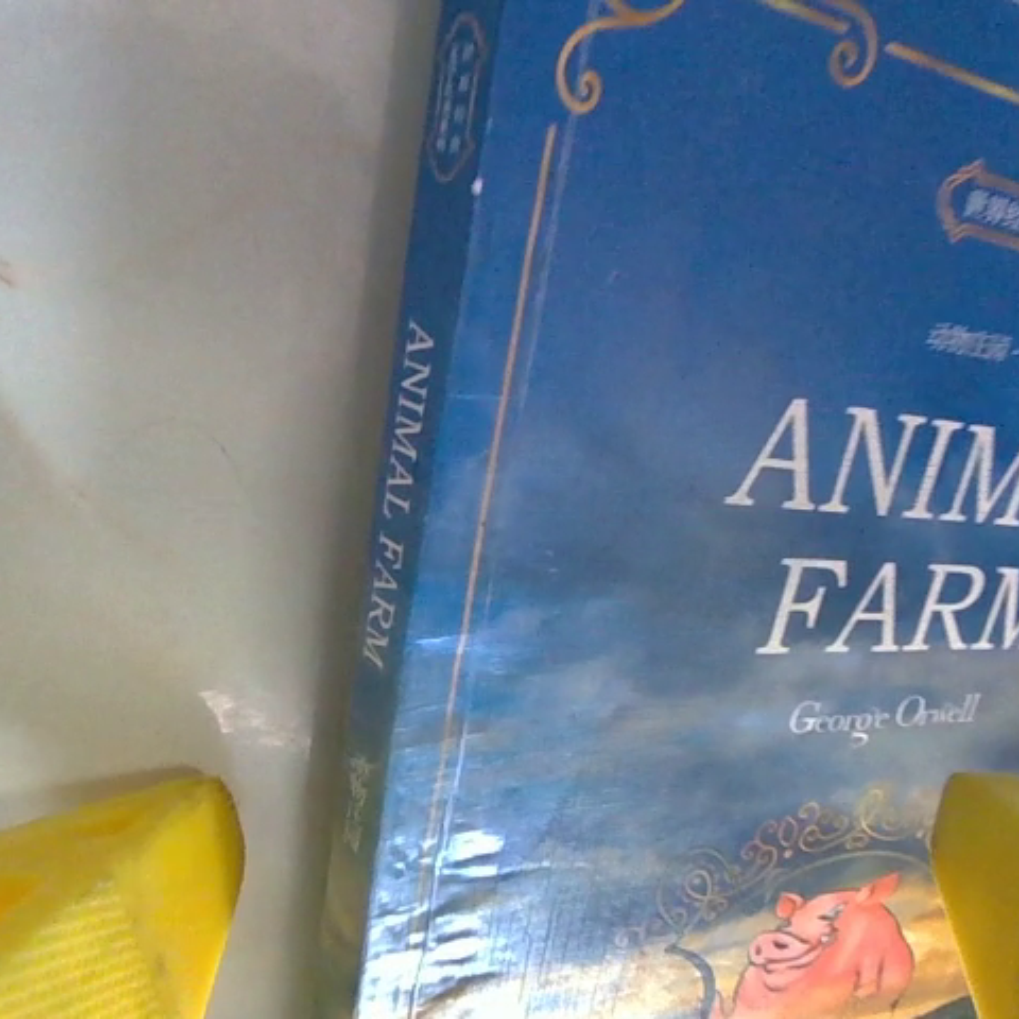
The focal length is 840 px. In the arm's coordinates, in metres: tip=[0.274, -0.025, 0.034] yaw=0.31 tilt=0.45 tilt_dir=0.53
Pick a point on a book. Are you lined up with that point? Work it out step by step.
Book: pixel (784, 531)
Where the gripper would land: (572, 799)
Gap right in the picture ≈ 0.026 m
Gap up in the picture ≈ 0.029 m
Picture right, in the arm's axes = (cos(yaw), sin(yaw)) = (cos(0.31), sin(0.31)) = (0.952, 0.305)
Picture up, in the arm's axes = (-sin(yaw), cos(yaw)) = (-0.305, 0.952)
Move = gap right × picture right + gap up × picture up = 0.026 × (0.952, 0.305) + 0.029 × (-0.305, 0.952) = (0.016, 0.036) m
Goal = tip + move = (0.274, -0.025) + (0.016, 0.036) = (0.290, 0.011) m
Length of the move = √(0.016² + 0.036²) = 0.039 m
Lined up (within 0.02 m)? 0.039 ≥ 0.02, so no
